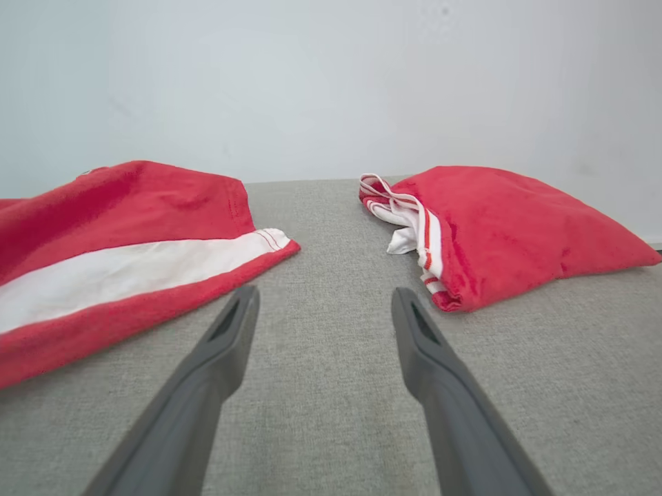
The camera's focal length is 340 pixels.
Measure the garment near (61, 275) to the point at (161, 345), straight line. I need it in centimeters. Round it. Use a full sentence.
A string stretched from the garment near (61, 275) to the point at (161, 345) would measure 8 cm.
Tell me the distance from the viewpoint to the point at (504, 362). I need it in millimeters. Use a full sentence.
From the viewpoint of this photo, the point at (504, 362) is 194 mm away.
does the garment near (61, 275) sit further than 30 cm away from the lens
no
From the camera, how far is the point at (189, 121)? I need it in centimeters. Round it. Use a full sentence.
The camera sees the point at (189, 121) at a depth of 57 cm.
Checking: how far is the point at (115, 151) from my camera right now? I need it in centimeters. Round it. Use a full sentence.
Looking through the camera, the point at (115, 151) is about 58 cm away.
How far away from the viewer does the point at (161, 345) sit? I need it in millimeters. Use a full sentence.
The point at (161, 345) sits 196 mm from the camera.
